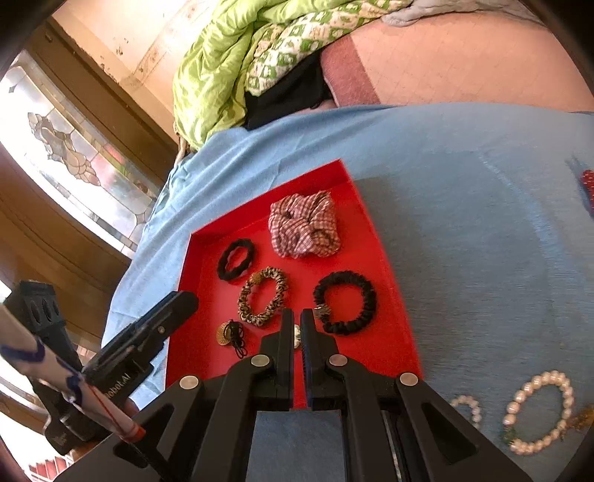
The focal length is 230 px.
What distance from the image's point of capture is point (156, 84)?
0.699 meters

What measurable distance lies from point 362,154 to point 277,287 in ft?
0.707

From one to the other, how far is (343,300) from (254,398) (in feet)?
0.441

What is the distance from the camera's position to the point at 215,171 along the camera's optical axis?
1.448ft

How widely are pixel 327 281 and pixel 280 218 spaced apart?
0.087 m

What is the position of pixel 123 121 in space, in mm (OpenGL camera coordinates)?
(-775, 618, -688)

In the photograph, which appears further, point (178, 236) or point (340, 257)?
point (178, 236)

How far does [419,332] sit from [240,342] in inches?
6.34

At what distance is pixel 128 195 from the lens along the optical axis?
792 mm

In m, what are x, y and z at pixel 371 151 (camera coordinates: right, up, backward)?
(0.108, 0.144, -0.278)

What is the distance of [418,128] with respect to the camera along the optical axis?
25.9 cm

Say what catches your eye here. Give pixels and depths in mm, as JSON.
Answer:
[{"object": "shallow red tray", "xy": [369, 259], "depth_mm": 195}]

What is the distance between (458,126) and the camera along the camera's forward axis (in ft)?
0.726

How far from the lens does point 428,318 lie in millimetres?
144

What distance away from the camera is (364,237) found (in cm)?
21.0

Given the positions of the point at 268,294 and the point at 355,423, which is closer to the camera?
the point at 355,423

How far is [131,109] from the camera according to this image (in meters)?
0.697

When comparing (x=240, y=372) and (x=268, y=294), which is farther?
(x=268, y=294)
